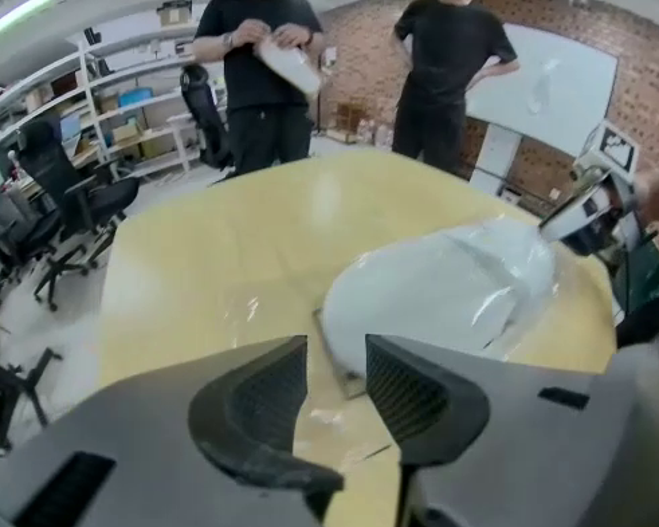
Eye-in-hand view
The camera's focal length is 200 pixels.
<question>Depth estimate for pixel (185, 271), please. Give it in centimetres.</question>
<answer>Roughly 19.4 centimetres from the viewpoint.</answer>
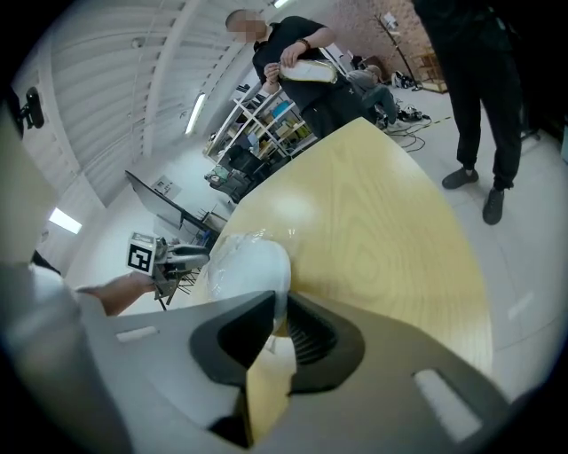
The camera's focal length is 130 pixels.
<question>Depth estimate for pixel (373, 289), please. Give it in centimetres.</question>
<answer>Roughly 8.4 centimetres from the viewpoint.</answer>
